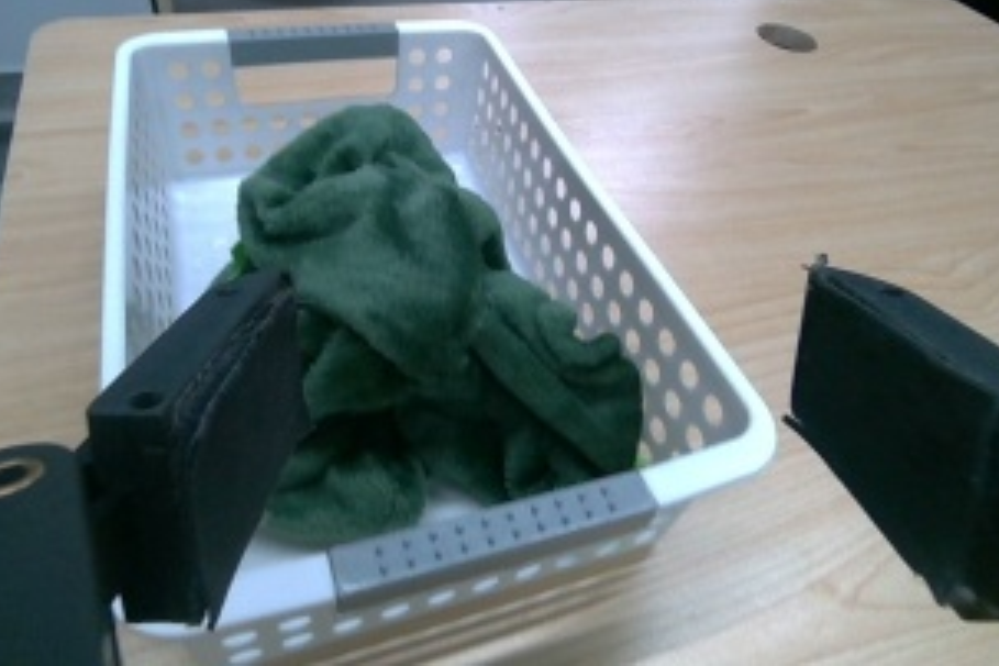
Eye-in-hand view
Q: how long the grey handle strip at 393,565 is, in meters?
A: 0.08
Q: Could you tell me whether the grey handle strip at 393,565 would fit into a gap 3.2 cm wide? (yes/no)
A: yes
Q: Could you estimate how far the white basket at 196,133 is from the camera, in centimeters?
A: 34
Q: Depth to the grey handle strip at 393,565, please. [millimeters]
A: 159
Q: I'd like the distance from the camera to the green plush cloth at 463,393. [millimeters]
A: 238
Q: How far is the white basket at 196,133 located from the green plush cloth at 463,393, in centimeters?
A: 20
